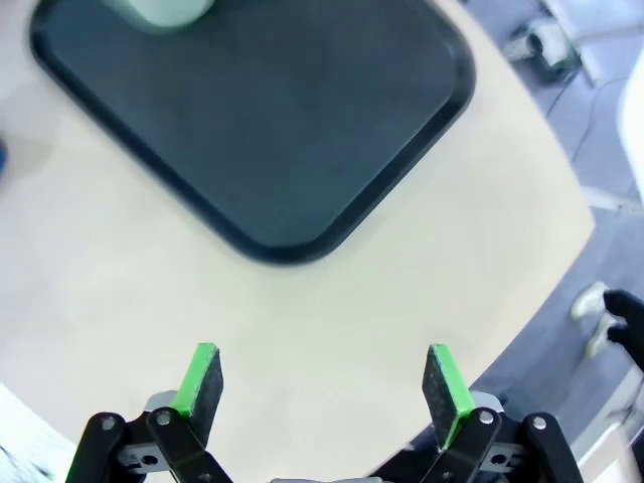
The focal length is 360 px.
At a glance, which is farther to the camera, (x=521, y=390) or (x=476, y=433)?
(x=521, y=390)

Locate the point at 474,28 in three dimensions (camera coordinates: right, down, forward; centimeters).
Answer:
(14.6, -21.5, 28.2)

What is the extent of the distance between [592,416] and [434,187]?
2.926 metres

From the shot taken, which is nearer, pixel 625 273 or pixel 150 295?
pixel 150 295

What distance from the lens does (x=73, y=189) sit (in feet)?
0.795

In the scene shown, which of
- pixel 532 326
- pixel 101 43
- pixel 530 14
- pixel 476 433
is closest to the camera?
pixel 476 433

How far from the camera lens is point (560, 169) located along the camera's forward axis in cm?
33.6

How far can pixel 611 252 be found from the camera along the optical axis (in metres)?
1.632

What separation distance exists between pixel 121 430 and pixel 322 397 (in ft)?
0.870

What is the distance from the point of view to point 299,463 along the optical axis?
0.352m

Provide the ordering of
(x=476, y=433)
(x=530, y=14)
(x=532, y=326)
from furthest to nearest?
1. (x=532, y=326)
2. (x=530, y=14)
3. (x=476, y=433)

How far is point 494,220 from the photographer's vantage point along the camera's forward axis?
1.080ft

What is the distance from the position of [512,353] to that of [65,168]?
74.27 inches

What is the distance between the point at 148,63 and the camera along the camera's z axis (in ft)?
0.759

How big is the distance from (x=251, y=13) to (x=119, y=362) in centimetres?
31.8

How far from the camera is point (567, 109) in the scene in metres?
1.343

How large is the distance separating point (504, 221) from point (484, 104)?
0.386 feet

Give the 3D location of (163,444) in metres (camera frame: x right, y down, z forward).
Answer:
(-0.047, 0.057, 0.090)

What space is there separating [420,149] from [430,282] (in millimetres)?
123

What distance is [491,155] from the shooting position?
1.024 feet

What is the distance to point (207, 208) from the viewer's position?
0.264m

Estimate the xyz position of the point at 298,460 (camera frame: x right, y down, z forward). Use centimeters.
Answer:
(-2.7, 22.7, 35.1)
